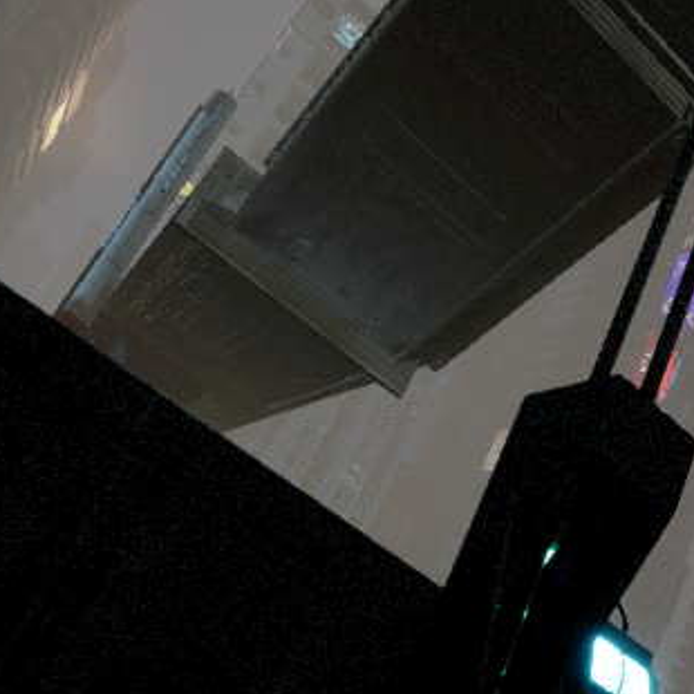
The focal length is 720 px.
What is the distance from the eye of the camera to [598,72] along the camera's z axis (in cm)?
1195

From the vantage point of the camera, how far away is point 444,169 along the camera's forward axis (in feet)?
41.8

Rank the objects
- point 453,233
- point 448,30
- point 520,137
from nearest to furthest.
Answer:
1. point 448,30
2. point 520,137
3. point 453,233

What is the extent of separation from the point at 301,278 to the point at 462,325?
3.23 metres

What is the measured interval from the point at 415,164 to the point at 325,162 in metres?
1.47

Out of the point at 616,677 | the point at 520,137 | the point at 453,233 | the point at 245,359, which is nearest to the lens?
the point at 616,677

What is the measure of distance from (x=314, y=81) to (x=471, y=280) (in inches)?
2840

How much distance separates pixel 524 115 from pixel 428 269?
2.86 m

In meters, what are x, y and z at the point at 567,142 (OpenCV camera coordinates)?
(3.25, -3.08, 12.48)

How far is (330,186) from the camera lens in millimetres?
12973

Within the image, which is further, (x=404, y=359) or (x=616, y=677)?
(x=404, y=359)

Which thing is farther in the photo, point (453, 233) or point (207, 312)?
point (207, 312)

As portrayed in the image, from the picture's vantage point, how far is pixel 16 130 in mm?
63542

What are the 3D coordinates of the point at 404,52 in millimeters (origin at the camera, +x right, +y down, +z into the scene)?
(704, -4357, 11841)

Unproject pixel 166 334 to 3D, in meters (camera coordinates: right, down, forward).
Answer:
(-4.69, -0.30, 18.00)

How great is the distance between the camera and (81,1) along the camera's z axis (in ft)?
215

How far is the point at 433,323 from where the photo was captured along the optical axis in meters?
14.3

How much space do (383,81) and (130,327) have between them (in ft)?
31.8

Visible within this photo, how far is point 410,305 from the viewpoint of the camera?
46.4 feet

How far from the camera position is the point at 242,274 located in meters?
13.4

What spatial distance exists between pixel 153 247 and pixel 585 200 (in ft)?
29.2

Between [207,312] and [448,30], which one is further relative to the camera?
[207,312]

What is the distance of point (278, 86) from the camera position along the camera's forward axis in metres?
81.6
